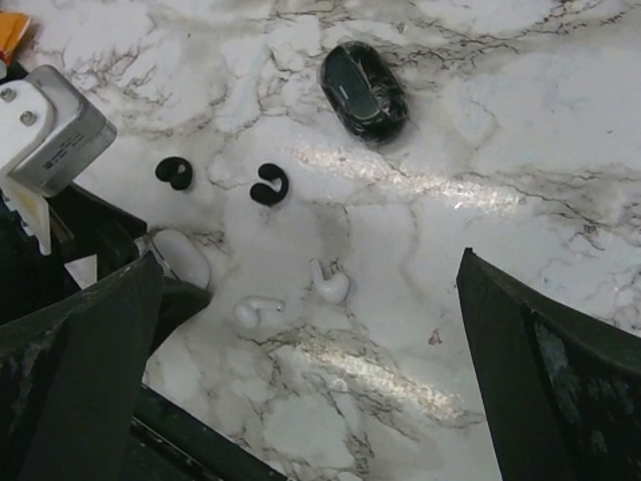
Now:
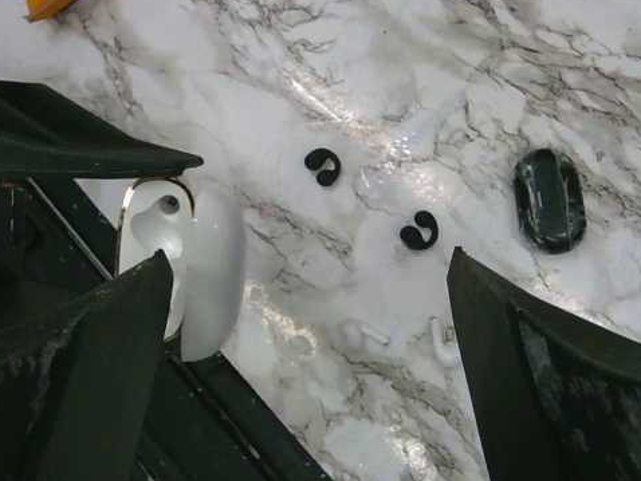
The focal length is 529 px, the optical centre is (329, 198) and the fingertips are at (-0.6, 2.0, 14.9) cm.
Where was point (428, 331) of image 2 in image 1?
[312, 276]
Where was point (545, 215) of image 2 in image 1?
[353, 103]
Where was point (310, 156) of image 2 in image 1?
[158, 168]
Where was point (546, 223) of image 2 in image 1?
[356, 109]
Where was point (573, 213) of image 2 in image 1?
[378, 87]
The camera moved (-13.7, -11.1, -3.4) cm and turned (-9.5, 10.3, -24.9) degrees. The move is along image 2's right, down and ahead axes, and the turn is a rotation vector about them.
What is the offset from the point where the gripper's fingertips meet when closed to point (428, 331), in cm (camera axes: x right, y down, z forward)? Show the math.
Match in image 1: (312, 276)
Lens distortion: small
Without the rotation = (312, 276) rotated by (9.5, -10.3, 24.9) degrees = (205, 156)
Disparity in x = 205 - 428 = -223 px
Pixels from centre = 205 - 329 = -124 px
Depth = (focal length · move right - pixels from centre · move ahead) / disparity = (529 · (-13.7) - (-124) · (-3.4)) / (-223) = (-7247.3 - 421.6) / (-223) = -7668.9 / (-223) = 34.4 cm
Right of the camera = (x - centre x) · depth / focal length = (428 - 329) · 34.4 / 529 = 6.4 cm
Down from the camera = (y - centre y) · depth / focal length = (331 - 198) · 34.4 / 529 = 8.6 cm
From the fingertips = (right, down, depth) - fingertips = (6.4, 8.6, 34.4) - (-0.6, 2.0, 14.9) = (7.0, 6.6, 19.5) cm
If I closed now, would that point be between the fingertips? no
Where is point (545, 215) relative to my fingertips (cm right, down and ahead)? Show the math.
Match in image 1: (353, 103)
Lens distortion: small
Without the rotation = (353, 103) rotated by (9.5, -10.3, 24.9) degrees = (318, 11)
Disparity in x = 318 - 545 = -227 px
Pixels from centre = 318 - 329 = -11 px
Depth = (focal length · move right - pixels from centre · move ahead) / disparity = (529 · (-13.7) - (-11) · (-3.4)) / (-227) = (-7247.3 - 37.4) / (-227) = -7284.7 / (-227) = 32.1 cm
Right of the camera = (x - centre x) · depth / focal length = (545 - 329) · 32.1 / 529 = 13.1 cm
Down from the camera = (y - centre y) · depth / focal length = (215 - 198) · 32.1 / 529 = 1.0 cm
From the fingertips = (right, down, depth) - fingertips = (13.1, 1.0, 32.1) - (-0.6, 2.0, 14.9) = (13.7, -1.0, 17.2) cm
If I closed now, would that point be between the fingertips? no
